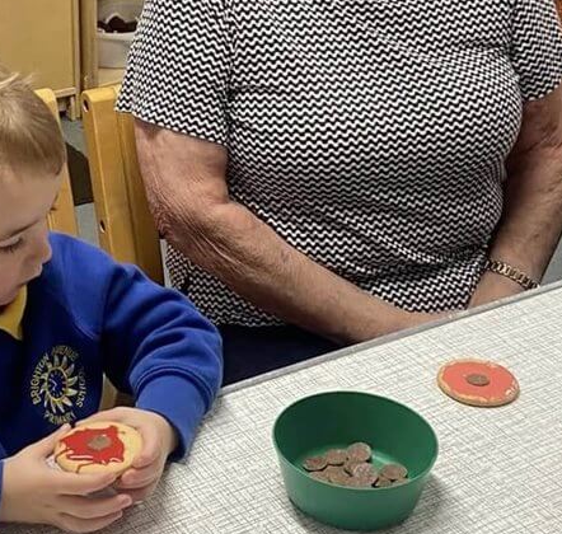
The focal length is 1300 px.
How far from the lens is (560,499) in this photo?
0.99m

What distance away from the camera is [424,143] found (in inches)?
56.3

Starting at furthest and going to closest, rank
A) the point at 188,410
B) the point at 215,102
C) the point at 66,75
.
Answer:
the point at 66,75 > the point at 215,102 > the point at 188,410

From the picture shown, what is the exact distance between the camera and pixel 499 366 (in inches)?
44.4

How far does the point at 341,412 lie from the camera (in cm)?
102

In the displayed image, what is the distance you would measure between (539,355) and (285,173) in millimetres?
395

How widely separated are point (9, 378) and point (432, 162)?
57 centimetres

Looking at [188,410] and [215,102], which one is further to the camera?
[215,102]

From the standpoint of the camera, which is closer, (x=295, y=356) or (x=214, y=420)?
(x=214, y=420)

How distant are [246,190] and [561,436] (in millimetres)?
536

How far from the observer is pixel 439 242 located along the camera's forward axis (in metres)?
1.53

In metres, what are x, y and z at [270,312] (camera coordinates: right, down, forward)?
(-0.01, 0.05, 1.48)

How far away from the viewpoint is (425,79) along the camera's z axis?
143cm

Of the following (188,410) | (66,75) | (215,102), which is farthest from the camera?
(66,75)

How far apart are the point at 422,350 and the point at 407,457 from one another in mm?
164

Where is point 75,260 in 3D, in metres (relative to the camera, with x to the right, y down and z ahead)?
(-0.18, -0.01, 1.14)

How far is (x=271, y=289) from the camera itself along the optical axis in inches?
56.7

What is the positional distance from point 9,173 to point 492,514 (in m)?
0.44

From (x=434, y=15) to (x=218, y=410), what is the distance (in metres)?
0.58

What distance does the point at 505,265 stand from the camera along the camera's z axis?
5.17ft

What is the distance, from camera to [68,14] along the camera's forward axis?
315 centimetres

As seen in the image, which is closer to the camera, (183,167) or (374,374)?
(374,374)

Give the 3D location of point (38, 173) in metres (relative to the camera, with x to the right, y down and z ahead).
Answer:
(-0.19, -0.07, 1.01)
